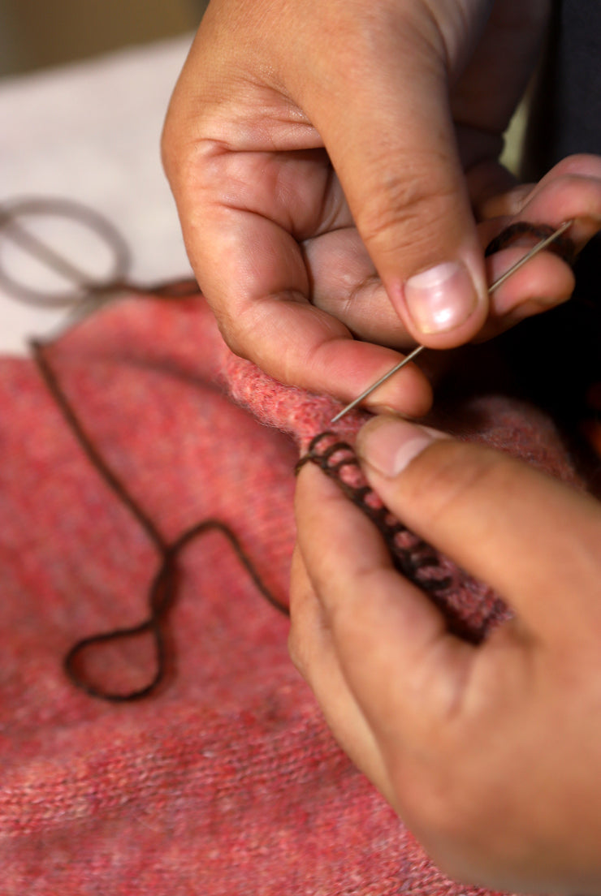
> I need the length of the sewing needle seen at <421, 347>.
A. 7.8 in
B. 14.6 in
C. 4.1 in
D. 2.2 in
D
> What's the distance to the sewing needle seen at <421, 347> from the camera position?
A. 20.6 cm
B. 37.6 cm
A
